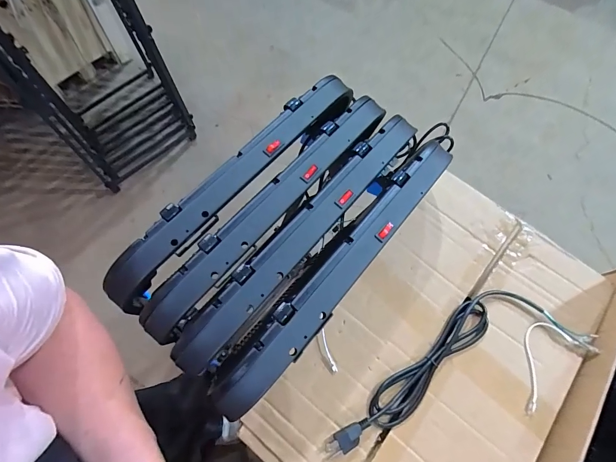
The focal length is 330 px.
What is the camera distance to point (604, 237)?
1.537 m

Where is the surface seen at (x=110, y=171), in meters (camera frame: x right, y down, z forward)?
(-0.925, -0.277, 1.569)

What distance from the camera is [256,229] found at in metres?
0.421

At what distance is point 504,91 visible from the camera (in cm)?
185.3

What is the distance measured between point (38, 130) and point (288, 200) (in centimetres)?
186.8

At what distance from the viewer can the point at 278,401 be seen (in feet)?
1.514

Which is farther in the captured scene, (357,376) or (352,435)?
(357,376)

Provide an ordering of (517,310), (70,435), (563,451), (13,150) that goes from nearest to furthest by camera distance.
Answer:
(70,435) → (563,451) → (517,310) → (13,150)

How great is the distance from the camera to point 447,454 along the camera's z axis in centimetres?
45.3

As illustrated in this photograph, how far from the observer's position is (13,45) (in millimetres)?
1363

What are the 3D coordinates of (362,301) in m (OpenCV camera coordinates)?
(0.087, 0.112, 0.531)

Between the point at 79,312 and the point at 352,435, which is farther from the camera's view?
the point at 352,435

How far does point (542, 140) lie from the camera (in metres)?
1.740

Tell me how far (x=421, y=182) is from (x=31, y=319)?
0.442 metres

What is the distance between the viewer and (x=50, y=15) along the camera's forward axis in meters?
1.568

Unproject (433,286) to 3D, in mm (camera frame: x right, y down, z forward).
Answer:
(202, 89, 537)

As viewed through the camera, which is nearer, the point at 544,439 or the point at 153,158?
the point at 544,439

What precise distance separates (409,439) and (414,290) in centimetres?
20.8

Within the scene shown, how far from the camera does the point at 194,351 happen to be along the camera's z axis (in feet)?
1.214

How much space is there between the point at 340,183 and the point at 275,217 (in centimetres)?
9.5

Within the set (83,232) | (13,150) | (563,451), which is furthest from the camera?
(13,150)

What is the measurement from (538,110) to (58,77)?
2568 mm

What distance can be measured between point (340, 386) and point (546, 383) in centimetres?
29.9
